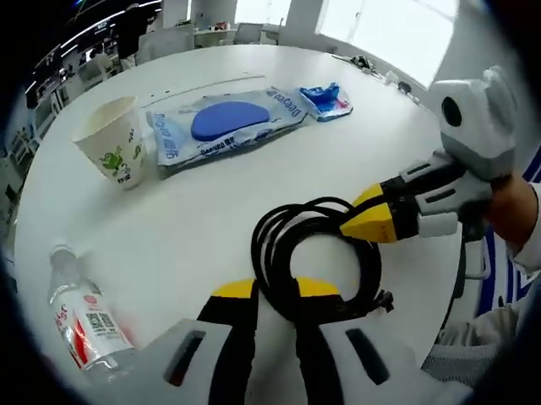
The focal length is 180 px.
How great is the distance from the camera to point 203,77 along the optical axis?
315mm

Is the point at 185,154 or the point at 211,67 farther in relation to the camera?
the point at 211,67

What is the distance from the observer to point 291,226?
0.153m

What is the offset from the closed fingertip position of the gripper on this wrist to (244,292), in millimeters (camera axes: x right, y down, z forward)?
(-15, 0, -36)

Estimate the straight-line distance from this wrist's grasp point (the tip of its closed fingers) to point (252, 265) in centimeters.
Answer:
1.6

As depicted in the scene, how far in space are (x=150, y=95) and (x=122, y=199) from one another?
266 millimetres

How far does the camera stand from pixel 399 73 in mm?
1282

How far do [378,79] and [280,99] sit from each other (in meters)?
1.127

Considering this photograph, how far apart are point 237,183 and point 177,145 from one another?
0.086 m

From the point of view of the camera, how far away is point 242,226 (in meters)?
0.145

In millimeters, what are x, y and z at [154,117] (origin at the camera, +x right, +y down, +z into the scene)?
(-150, -103, 164)

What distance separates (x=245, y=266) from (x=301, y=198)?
0.273ft

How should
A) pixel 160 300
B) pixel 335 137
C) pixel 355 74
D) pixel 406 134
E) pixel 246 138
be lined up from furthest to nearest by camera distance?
pixel 355 74
pixel 406 134
pixel 335 137
pixel 246 138
pixel 160 300

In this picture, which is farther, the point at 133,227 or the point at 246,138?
the point at 246,138

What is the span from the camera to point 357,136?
0.267m

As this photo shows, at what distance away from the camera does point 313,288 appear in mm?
85

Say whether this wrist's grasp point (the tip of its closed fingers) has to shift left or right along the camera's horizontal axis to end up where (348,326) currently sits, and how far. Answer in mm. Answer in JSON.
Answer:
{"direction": "right", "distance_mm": 31}

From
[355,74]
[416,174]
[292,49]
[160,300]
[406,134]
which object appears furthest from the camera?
[292,49]

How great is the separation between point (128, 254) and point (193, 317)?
3.04 inches

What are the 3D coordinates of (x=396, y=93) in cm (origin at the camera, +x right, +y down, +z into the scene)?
(74.9, -67.0, 75.9)

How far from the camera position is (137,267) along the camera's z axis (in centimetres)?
10.5

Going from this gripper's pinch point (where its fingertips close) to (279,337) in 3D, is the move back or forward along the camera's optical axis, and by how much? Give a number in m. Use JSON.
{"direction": "back", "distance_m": 0.023}

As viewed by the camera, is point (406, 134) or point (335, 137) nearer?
point (335, 137)

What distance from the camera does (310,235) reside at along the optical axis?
0.152 meters

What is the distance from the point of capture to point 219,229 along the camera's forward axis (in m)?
0.140

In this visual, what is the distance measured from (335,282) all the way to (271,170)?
0.410 feet

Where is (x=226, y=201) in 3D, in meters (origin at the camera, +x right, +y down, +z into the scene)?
(-0.044, 0.000, 0.156)
